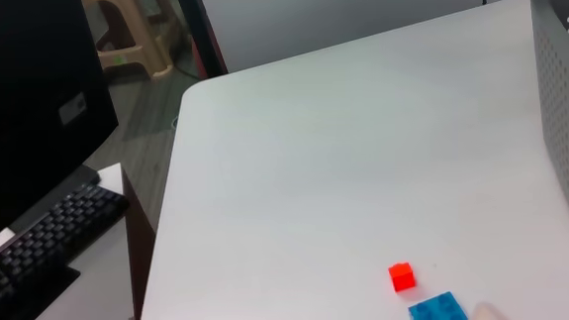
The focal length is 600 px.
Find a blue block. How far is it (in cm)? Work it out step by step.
Pixel: (444, 302)
Edge pixels: (412, 306), (459, 306)
Apparent span = 459 − 412 = 47 px
Real span ≈ 3.0 cm
Depth = focal length × real span / apparent span = 600 × 3.0 / 47 = 38.3 cm
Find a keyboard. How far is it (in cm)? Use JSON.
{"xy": [90, 210], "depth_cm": 91.0}
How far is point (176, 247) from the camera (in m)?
0.531
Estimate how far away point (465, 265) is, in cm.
42.9
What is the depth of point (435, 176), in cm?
51.4
